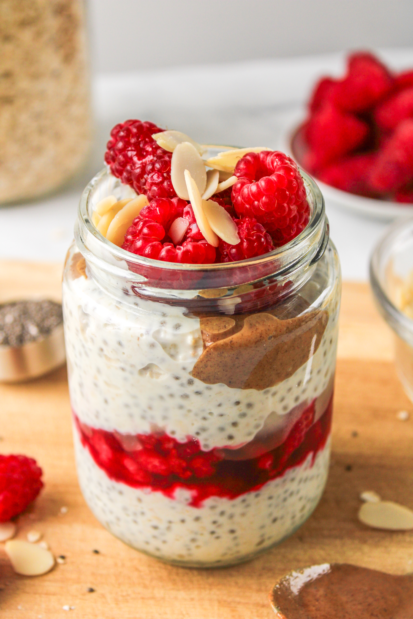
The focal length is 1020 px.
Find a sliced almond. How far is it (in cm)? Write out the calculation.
Position in the image: (199, 210)
Endpoints: (184, 170), (213, 246)
Apparent span = sqrt((213 - 184)**2 + (246 - 170)**2) = 81 px
True span ~ 2.3 cm
Depth = focal length * true span / apparent span = 1020 * 2.3 / 81 = 29.0 cm
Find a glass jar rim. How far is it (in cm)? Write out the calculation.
Position in the image: (264, 262)
Endpoints: (76, 240), (326, 246)
Apparent span = sqrt((326 - 76)**2 + (246 - 240)**2) = 250 px
True span ~ 7.1 cm
Depth = focal length * true span / apparent span = 1020 * 7.1 / 250 = 29.0 cm
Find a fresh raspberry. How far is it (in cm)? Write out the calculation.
Position in the image: (158, 231)
Endpoints: (134, 219), (213, 259)
Apparent span = sqrt((213 - 134)**2 + (259 - 219)**2) = 89 px
True span ~ 2.5 cm
Depth = focal length * true span / apparent span = 1020 * 2.5 / 89 = 28.7 cm
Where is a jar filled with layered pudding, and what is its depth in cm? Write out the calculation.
Position in the image: (199, 347)
Endpoints: (187, 136), (208, 566)
Apparent span = sqrt((208 - 187)**2 + (566 - 136)**2) = 431 px
True span ~ 12.7 cm
Depth = focal length * true span / apparent span = 1020 * 12.7 / 431 = 30.1 cm
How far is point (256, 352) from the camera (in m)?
0.286
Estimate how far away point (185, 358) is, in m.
0.285
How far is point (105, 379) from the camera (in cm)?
30.2
